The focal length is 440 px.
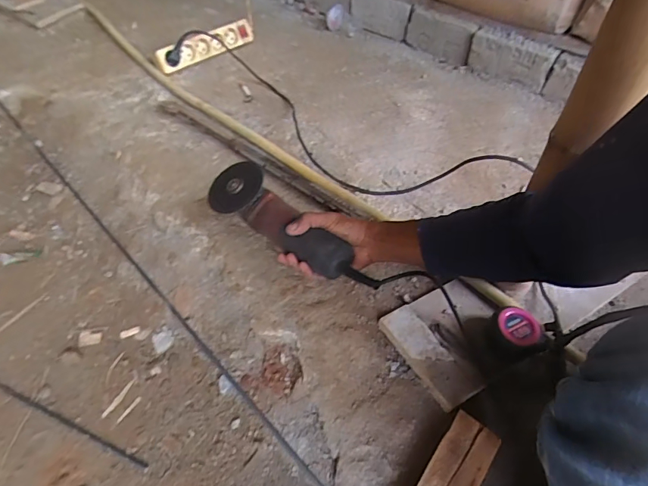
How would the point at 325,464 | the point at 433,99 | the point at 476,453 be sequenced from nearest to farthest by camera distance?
the point at 476,453
the point at 325,464
the point at 433,99

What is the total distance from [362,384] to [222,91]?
802 mm

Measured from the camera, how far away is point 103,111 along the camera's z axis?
1.001m

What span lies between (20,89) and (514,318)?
115.0cm

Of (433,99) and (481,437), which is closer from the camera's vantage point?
(481,437)

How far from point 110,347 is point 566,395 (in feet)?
2.238

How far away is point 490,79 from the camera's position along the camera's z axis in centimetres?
106.7

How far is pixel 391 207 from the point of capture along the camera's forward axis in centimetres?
80.6

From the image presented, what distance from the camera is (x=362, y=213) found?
77.0 cm

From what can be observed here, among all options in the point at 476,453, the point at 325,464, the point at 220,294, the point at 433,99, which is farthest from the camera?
the point at 433,99

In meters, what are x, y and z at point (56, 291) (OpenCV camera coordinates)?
(-0.461, 0.083, 0.792)

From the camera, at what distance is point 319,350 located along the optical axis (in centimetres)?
61.2

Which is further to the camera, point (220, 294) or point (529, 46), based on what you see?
point (529, 46)

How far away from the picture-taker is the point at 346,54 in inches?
47.79

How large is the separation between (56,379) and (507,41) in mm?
1118

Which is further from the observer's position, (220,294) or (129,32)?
(129,32)

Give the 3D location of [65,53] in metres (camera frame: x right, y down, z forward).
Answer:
(-0.641, -0.472, 1.138)

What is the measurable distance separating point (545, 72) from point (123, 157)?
36.97 inches

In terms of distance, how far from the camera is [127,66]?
1.095 m

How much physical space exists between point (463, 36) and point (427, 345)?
0.844m

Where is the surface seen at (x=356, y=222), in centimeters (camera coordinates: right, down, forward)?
(4.7, -2.9, 62.2)

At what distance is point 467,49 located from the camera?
42.96 inches

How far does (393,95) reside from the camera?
3.455 feet
